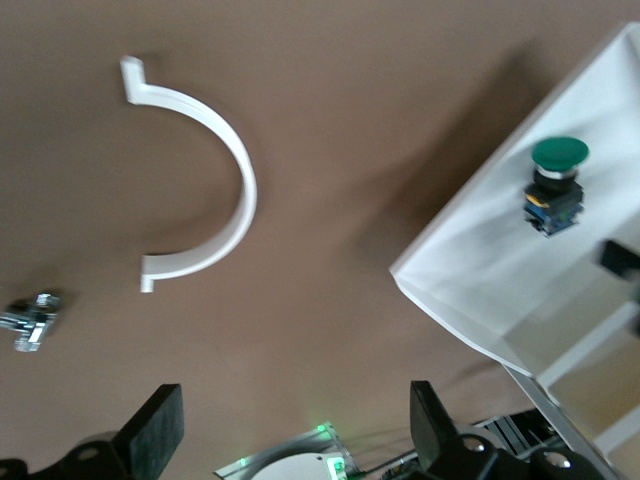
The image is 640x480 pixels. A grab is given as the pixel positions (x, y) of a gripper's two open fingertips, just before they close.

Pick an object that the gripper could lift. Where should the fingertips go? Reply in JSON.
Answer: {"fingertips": [[228, 188], [264, 189]]}

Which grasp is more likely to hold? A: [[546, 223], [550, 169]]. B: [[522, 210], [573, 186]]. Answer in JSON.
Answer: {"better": "B", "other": "too_narrow"}

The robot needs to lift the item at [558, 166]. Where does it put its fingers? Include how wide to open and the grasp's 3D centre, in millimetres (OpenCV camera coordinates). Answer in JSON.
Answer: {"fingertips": [[513, 186], [585, 182]], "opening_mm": 76, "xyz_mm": [201, -53, 341]}

